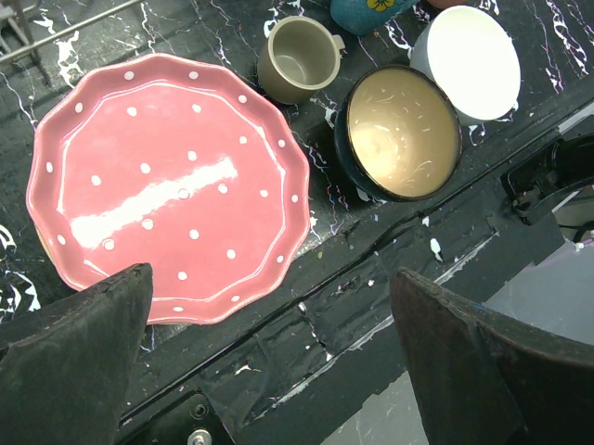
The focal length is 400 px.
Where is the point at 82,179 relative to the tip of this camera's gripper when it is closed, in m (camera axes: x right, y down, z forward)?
(-0.135, -0.048, 0.114)

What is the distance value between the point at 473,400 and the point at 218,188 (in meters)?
0.24

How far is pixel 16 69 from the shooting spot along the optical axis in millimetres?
301

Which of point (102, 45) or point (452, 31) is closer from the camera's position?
point (102, 45)

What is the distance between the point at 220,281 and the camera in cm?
29.1

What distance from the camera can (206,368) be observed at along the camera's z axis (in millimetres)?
337

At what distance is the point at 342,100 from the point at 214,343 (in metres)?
0.27

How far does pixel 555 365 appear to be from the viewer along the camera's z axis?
65mm

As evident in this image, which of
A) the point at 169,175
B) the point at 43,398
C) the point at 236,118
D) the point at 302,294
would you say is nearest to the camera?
the point at 43,398

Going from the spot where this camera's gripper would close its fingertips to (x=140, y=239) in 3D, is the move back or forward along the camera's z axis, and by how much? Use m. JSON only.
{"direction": "forward", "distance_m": 0.125}

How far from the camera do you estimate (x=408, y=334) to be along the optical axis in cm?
13.1

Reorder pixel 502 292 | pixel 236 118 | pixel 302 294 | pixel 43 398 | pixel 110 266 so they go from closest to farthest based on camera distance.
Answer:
pixel 43 398
pixel 110 266
pixel 236 118
pixel 302 294
pixel 502 292

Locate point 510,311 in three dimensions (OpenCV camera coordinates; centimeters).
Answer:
(24.4, 10.3, 47.0)

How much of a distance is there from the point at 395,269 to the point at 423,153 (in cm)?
12.0

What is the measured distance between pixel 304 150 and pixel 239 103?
0.09m

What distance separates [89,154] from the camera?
26.8 cm

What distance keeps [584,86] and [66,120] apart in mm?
648

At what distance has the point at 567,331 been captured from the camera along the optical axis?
50.3 cm

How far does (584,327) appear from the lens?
0.52 meters

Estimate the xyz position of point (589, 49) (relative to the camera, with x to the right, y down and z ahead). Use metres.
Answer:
(0.415, -0.246, 0.588)

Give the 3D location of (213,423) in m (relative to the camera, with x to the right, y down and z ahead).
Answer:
(-0.069, 0.167, 0.327)

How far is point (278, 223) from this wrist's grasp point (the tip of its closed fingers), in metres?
0.17

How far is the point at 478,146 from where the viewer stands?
1.586ft

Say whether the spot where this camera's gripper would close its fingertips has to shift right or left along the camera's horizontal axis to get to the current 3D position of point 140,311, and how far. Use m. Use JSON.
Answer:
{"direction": "left", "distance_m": 0.044}

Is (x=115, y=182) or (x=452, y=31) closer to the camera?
(x=115, y=182)

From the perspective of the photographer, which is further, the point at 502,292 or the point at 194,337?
the point at 502,292

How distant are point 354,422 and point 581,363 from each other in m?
0.36
